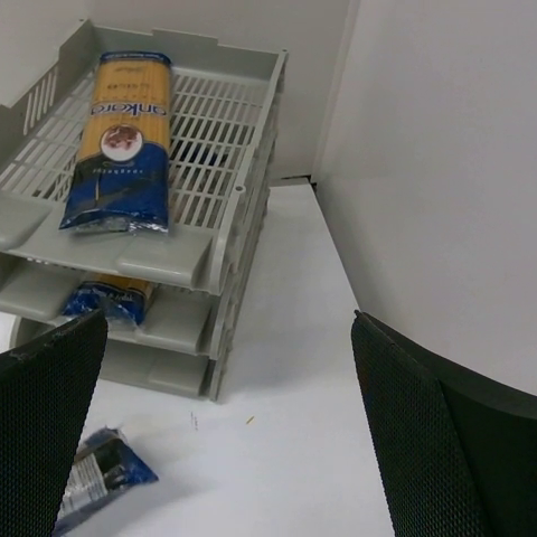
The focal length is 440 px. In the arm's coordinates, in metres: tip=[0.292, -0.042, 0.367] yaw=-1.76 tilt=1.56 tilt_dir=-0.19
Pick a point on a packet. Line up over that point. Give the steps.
Packet: at (119, 184)
Spot straight below the gripper: (227, 517)
Gap right in the picture ≈ -0.095 m
Gap up in the picture ≈ 0.198 m
Picture right, in the arm's axes = (cos(yaw), sin(yaw)) = (cos(-1.76), sin(-1.76)) = (-0.188, -0.982)
Picture up, in the arm's axes = (-sin(yaw), cos(yaw)) = (0.982, -0.188)
Move = gap right · picture right + gap up · picture up = -0.095 · (-0.188, -0.982) + 0.198 · (0.982, -0.188) = (0.212, 0.056) m
Goal = tip + move = (0.292, -0.042) + (0.212, 0.056) = (0.504, 0.014) m
Distance to move = √(0.212² + 0.056²) = 0.219 m
Lined up already (within 0.02 m)? 0.219 ≥ 0.02, so no
